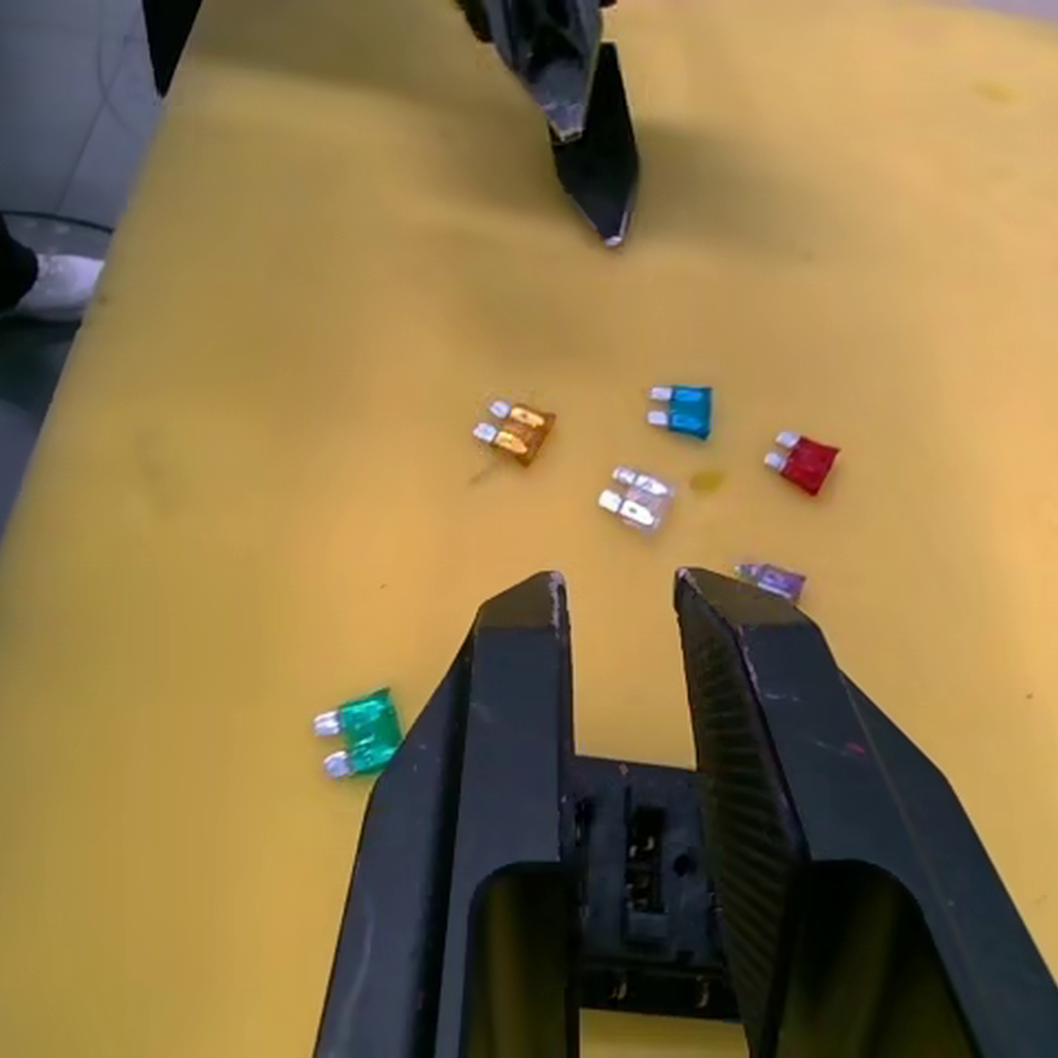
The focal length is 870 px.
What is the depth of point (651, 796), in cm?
18.0
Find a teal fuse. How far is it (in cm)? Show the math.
Location: (366, 721)
Edges: (349, 702), (369, 772)
Size in pixels = sqrt((369 - 349)^2 + (772 - 702)^2) = 73 px
Actual size ≈ 1.6 cm
Depth = focal length * actual size / size in pixels = 870 * 1.6 / 73 = 19.1 cm
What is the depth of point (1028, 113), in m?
0.401
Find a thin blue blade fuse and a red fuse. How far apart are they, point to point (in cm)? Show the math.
Thin blue blade fuse: pixel (686, 413), depth ≈ 26.2 cm
Red fuse: pixel (803, 461), depth ≈ 26.1 cm
Difference across the image ≈ 3.8 cm
Depth difference = 26.2 - 26.1 = 0.1 cm
Total distance = sqrt(difference across the image^2 + depth difference^2) = sqrt(3.8^2 + 0.1^2) = 3.8 cm
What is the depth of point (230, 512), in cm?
21.9
